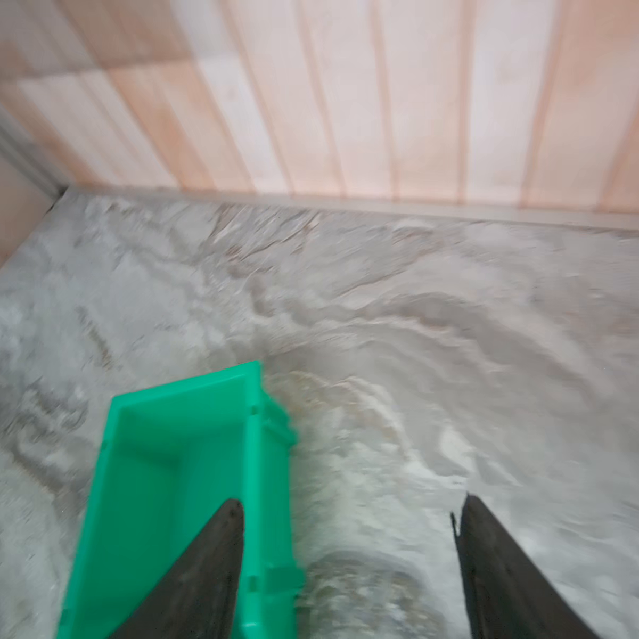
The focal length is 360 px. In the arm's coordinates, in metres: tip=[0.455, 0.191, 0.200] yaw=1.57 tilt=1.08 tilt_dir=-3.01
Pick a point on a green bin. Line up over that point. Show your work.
Green bin: pixel (198, 440)
Going straight down, the gripper lands at: (418, 550)
Error right in the image ≈ -0.182 m
Error up in the image ≈ 0.081 m
Image right, in the arm's axes = (cos(yaw), sin(yaw)) = (cos(1.57), sin(1.57)) = (0.001, 1.000)
Image up, in the arm's axes = (-sin(yaw), cos(yaw)) = (-1.000, 0.001)
Move = error right × image right + error up × image up = -0.182 × (0.001, 1.000) + 0.081 × (-1.000, 0.001) = (-0.081, -0.182) m
Target = tip + move = (0.455, 0.191) + (-0.081, -0.182) = (0.374, 0.009) m
Length of the move = √((-0.081)² + (-0.182)²) = 0.199 m
Lined up before moving (within 0.02 m)? 0.199 ≥ 0.02, so no
